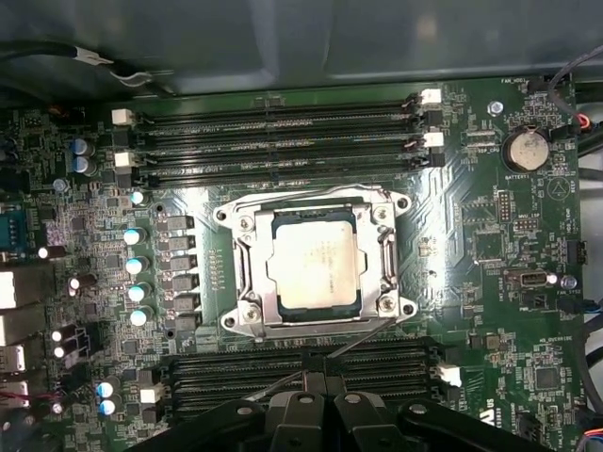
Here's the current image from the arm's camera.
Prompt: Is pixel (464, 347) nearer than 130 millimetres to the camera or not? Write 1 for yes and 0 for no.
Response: 0

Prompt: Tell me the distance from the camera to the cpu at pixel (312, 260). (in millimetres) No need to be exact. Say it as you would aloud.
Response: one hundred ninety millimetres

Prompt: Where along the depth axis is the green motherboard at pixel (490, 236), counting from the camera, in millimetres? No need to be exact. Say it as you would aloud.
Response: one hundred ninety-nine millimetres

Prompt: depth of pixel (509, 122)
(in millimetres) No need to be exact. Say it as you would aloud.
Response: one hundred ninety-seven millimetres

